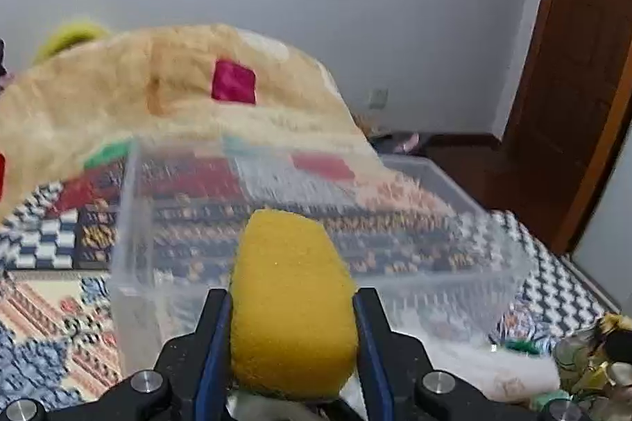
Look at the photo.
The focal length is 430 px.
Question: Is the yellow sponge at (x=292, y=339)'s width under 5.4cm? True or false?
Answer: true

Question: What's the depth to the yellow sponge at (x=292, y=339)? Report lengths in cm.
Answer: That's 10.1cm.

